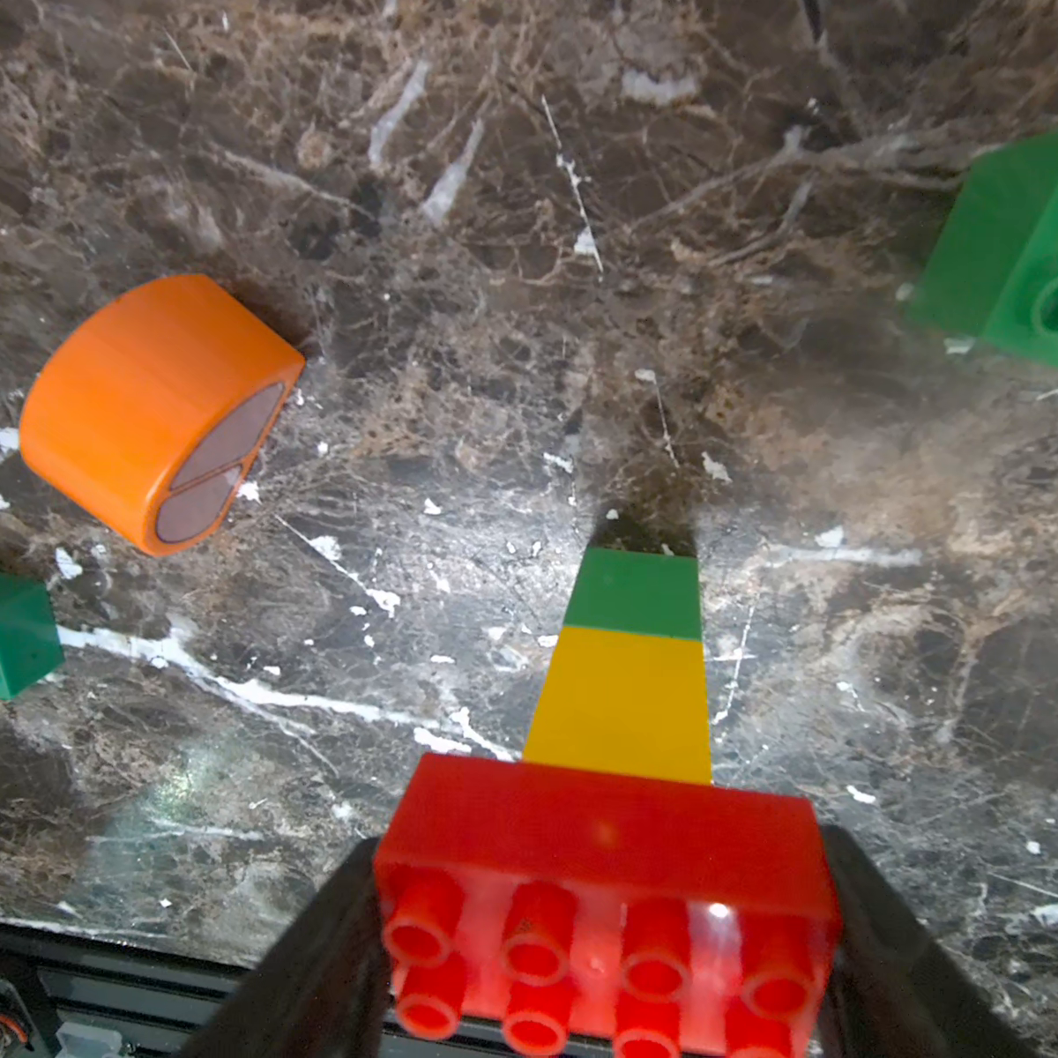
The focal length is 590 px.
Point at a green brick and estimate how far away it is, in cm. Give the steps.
Position in the image: (634, 592)
Edge pixels: (574, 586), (700, 600)
Apparent span = sqrt((700 - 574)^2 + (600 - 586)^2) = 127 px
Actual span: about 3.1 cm
Depth = focal length * actual span / apparent span = 590 * 3.1 / 127 = 14.4 cm
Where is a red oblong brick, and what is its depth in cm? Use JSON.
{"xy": [610, 897], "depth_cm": 8.0}
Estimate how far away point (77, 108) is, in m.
0.140
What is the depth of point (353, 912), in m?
0.077
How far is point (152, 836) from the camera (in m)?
0.240
